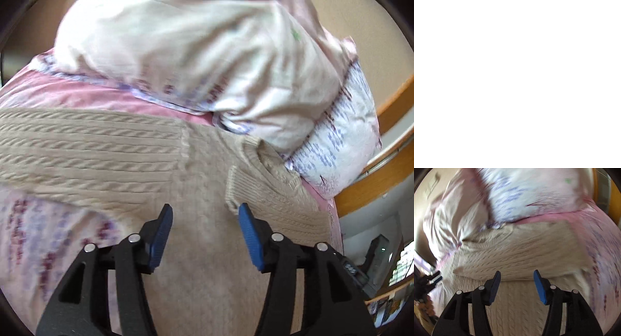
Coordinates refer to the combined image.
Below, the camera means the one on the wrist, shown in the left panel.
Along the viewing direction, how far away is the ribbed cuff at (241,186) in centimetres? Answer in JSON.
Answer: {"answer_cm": 23.2}
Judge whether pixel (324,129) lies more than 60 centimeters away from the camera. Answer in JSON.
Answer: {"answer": false}
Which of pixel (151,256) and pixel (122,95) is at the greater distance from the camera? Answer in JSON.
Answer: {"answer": "pixel (122,95)"}
